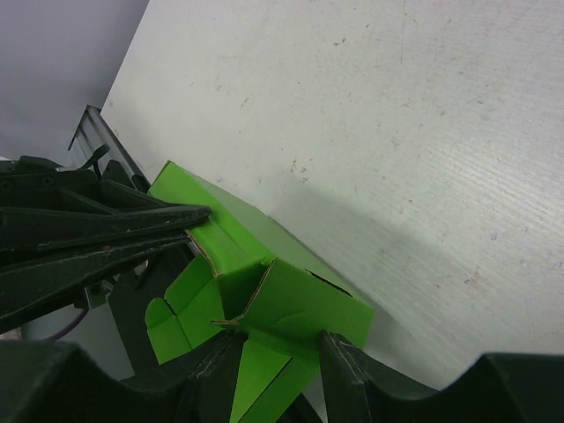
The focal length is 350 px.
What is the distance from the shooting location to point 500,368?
0.115 feet

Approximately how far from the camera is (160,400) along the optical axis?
61 mm

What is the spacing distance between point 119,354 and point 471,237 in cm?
37.6

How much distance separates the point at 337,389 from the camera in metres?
0.097

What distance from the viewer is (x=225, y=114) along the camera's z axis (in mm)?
341

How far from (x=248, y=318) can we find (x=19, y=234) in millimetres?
94

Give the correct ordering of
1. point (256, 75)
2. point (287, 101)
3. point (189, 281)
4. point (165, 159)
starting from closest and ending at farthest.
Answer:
1. point (189, 281)
2. point (287, 101)
3. point (256, 75)
4. point (165, 159)

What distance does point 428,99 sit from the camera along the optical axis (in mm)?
208

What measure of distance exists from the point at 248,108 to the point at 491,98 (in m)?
0.199

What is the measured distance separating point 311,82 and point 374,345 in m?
0.196

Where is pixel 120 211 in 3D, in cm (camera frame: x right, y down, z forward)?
(-7.5, 0.0, 16.2)

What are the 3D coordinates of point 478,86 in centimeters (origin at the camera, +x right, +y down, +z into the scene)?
(11.0, -6.8, 19.0)

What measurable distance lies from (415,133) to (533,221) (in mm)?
80

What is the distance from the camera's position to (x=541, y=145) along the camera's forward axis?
16.6cm

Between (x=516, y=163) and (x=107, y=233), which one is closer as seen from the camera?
(x=107, y=233)

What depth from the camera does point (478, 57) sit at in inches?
7.61

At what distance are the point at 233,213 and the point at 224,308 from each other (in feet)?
0.167

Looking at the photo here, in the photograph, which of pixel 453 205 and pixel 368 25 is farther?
pixel 368 25

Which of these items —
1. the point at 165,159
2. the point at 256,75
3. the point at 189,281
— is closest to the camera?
the point at 189,281

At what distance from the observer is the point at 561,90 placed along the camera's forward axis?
16.5 centimetres

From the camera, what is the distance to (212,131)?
34.8 centimetres

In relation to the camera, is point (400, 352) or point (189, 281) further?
point (189, 281)

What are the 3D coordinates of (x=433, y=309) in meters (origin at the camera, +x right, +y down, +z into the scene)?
(0.081, 0.053, 0.183)
